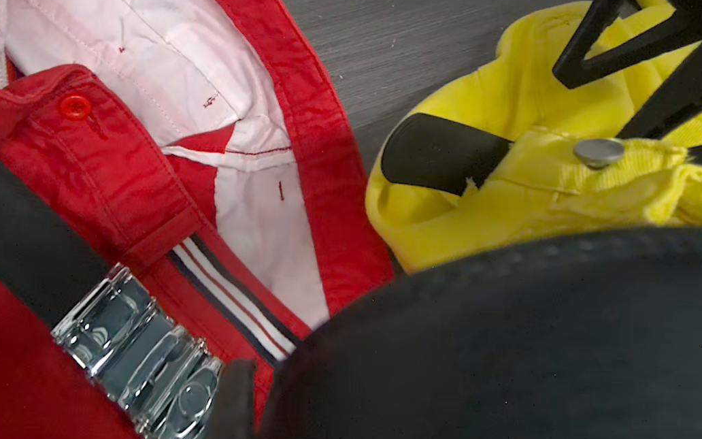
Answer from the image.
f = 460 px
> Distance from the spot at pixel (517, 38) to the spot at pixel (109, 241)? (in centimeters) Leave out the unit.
27.6
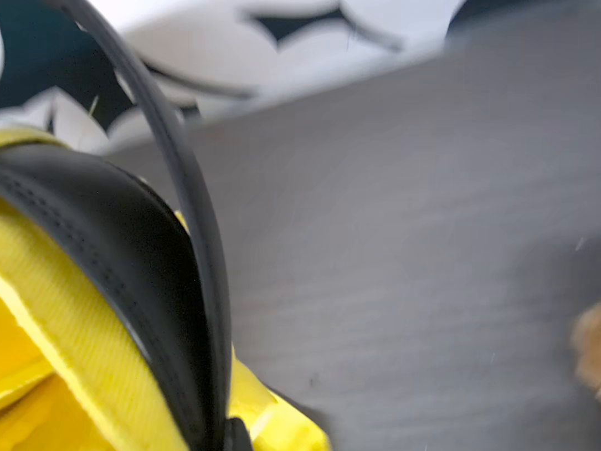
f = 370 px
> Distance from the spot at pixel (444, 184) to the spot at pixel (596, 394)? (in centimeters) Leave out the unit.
16.2
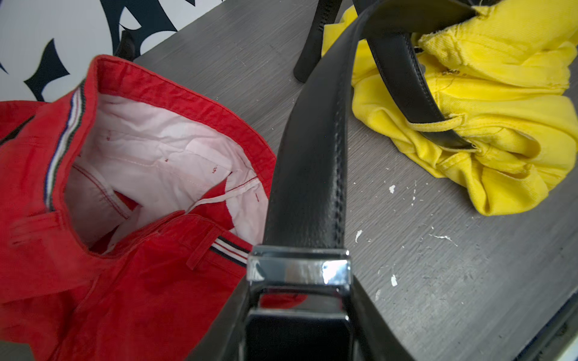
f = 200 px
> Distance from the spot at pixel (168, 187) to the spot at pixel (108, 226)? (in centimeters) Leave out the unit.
7.2
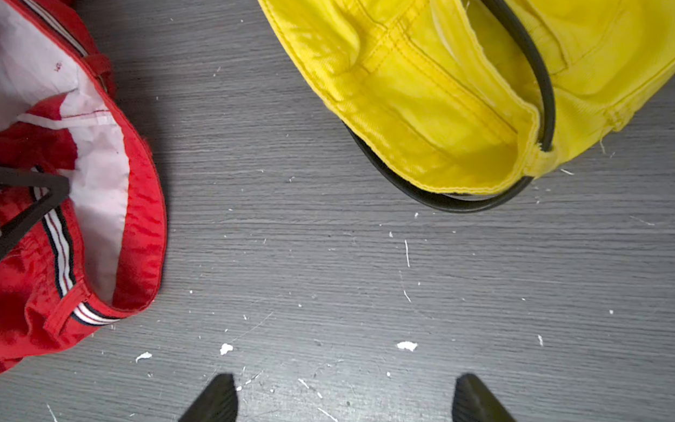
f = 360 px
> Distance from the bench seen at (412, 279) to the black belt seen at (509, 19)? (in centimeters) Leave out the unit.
15.5
